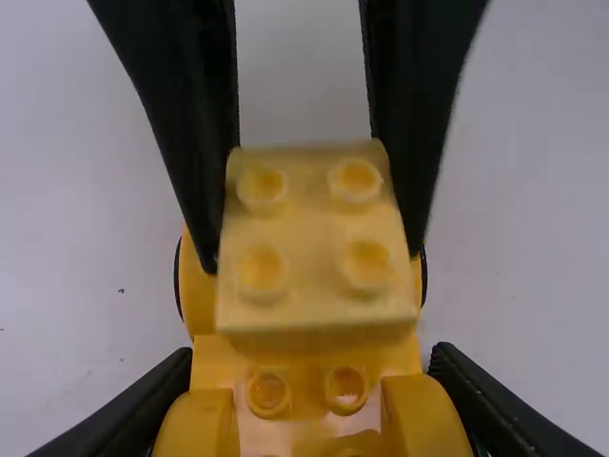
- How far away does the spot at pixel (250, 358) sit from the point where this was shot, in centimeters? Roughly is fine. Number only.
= 8
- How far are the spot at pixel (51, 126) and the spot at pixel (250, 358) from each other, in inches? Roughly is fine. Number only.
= 6
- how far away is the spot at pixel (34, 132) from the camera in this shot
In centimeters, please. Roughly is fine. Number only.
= 16
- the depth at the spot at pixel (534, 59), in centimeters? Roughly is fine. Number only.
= 17
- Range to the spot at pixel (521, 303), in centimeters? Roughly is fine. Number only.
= 11
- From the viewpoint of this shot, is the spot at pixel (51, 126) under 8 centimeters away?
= No.
